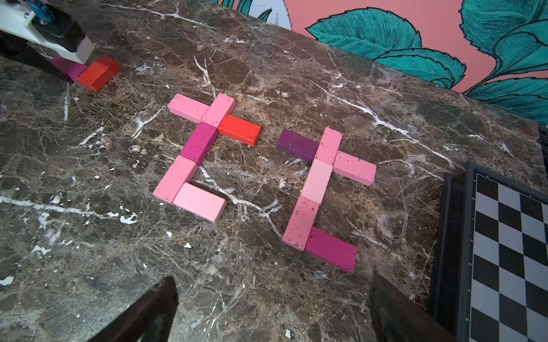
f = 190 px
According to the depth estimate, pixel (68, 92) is 31.7 centimeters from the camera.
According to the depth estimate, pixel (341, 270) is 24.0 centimeters from the camera.
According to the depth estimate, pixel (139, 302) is 7.4 centimeters from the camera.
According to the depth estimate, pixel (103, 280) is 21.8 centimeters from the camera.
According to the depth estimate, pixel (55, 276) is 21.6 centimeters from the camera.
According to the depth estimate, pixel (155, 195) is 24.9 centimeters from the camera.
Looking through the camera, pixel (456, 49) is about 36.3 centimeters away.
